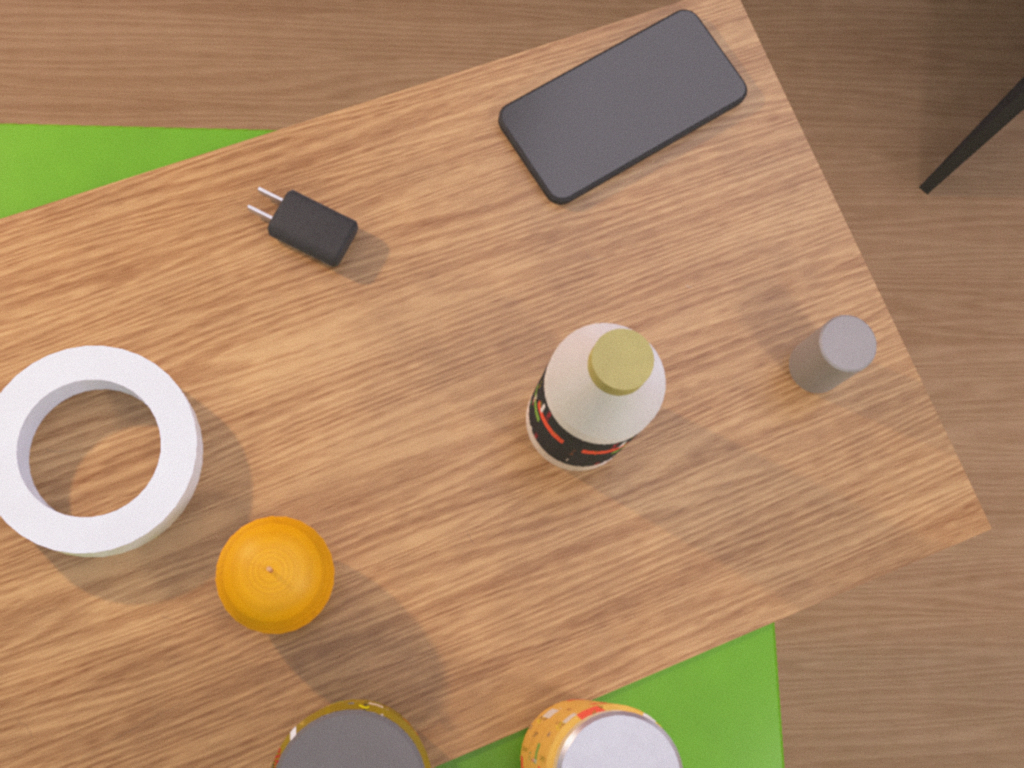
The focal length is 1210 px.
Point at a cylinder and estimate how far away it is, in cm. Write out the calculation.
Position in the image: (832, 354)
Endpoints: (815, 331), (849, 377)
Size in pixels = √((849 − 815)² + (377 − 331)²) = 57 px
Actual size ≈ 3.2 cm
Distance from the camera = focal length × actual size / size in pixels = 1210 × 3.2 / 57 = 67.9 cm
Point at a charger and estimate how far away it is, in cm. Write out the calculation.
Position in the image: (309, 226)
Endpoints: (289, 245), (312, 199)
Size in pixels = √((312 − 289)² + (245 − 199)²) = 51 px
Actual size ≈ 3.0 cm
Distance from the camera = focal length × actual size / size in pixels = 1210 × 3.0 / 51 = 71.2 cm
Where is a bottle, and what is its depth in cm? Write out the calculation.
Position in the image: (595, 396)
Endpoints: (553, 356), (633, 437)
Size in pixels = √((633 − 553)² + (437 − 356)²) = 114 px
Actual size ≈ 5.7 cm
Distance from the camera = focal length × actual size / size in pixels = 1210 × 5.7 / 114 = 60.5 cm
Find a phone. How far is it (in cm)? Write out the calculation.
Position in the image: (621, 106)
Endpoints: (594, 56), (651, 155)
Size in pixels = √((651 − 594)² + (155 − 56)²) = 114 px
Actual size ≈ 7.4 cm
Distance from the camera = focal length × actual size / size in pixels = 1210 × 7.4 / 114 = 78.5 cm
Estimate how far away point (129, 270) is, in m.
0.703
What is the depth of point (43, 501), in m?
0.664
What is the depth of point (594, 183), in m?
0.737
